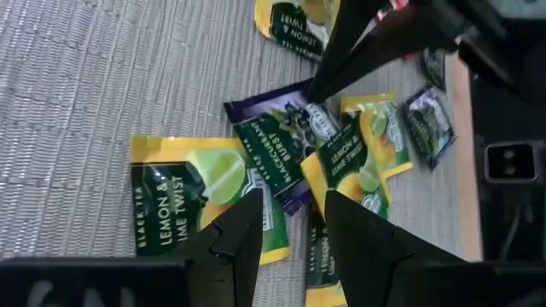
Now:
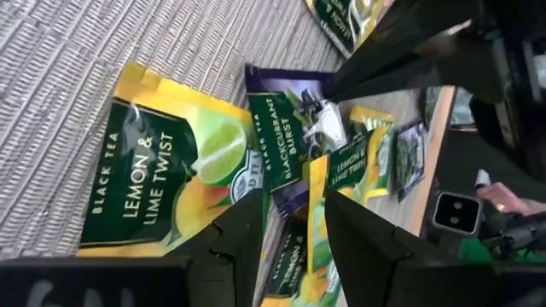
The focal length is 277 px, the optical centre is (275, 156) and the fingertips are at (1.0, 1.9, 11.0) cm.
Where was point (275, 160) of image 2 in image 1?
[272, 170]
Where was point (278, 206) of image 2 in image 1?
[286, 207]
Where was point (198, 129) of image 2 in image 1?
[200, 165]
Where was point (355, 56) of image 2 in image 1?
[324, 56]
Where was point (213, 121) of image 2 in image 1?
[211, 155]
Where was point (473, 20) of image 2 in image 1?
out of view
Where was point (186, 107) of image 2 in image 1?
[186, 152]
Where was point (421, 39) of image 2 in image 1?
[363, 24]
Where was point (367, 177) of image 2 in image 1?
[375, 158]
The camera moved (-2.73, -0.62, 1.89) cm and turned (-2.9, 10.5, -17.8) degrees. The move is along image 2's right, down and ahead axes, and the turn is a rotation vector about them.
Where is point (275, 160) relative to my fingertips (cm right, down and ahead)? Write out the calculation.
In image 1: (272, 170)
Lens distortion: small
Corrected for the turn = (272, 170) rotated by (2.9, -10.5, 17.8) degrees = (219, 147)
Disparity in x = 219 - 275 = -56 px
Pixels from centre = 219 - 275 = -56 px
Depth = (focal length · move right - pixels from centre · move ahead) / disparity = (277 · (-2.73) - (-56) · 1.89) / (-56) = (-756.21 - (-105.84)) / (-56) = -650.37 / (-56) = 11.6 cm
Right of the camera = (x - centre x) · depth / focal length = (275 - 275) · 11.6 / 277 = 0.0 cm
Down from the camera = (y - centre y) · depth / focal length = (160 - 156) · 11.6 / 277 = 0.2 cm
From the fingertips = (right, down, depth) - fingertips = (0.0, 0.2, 11.6) - (1.0, 1.9, 11.0) = (-1.0, -1.7, 0.6) cm
Between the fingers? maybe
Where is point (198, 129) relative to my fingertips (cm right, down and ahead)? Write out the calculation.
In image 1: (200, 165)
Lens distortion: small
Corrected for the turn = (200, 165) rotated by (2.9, -10.5, 17.8) degrees = (146, 118)
Disparity in x = 146 - 198 = -52 px
Pixels from centre = 146 - 275 = -129 px
Depth = (focal length · move right - pixels from centre · move ahead) / disparity = (277 · (-2.73) - (-129) · 1.89) / (-52) = (-756.21 - (-243.81)) / (-52) = -512.4 / (-52) = 9.9 cm
Right of the camera = (x - centre x) · depth / focal length = (198 - 275) · 9.9 / 277 = -2.8 cm
Down from the camera = (y - centre y) · depth / focal length = (129 - 156) · 9.9 / 277 = -1.0 cm
From the fingertips = (right, down, depth) - fingertips = (-2.8, -1.0, 9.9) - (1.0, 1.9, 11.0) = (-3.8, -2.9, -1.1) cm
Between the fingers? no
